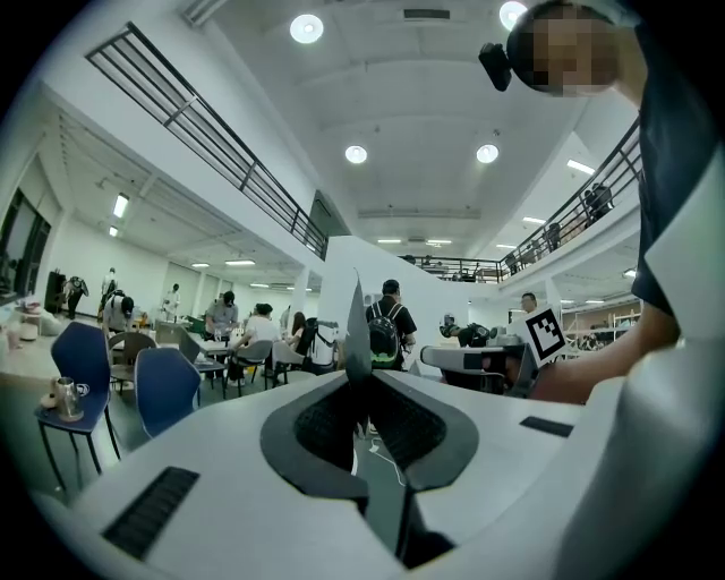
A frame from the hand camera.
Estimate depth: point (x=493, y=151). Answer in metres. 2.96
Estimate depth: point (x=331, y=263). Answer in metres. 5.35
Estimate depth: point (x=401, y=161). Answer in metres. 4.66
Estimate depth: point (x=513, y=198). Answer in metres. 4.68
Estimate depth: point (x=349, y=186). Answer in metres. 6.00
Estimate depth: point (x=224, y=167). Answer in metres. 2.00
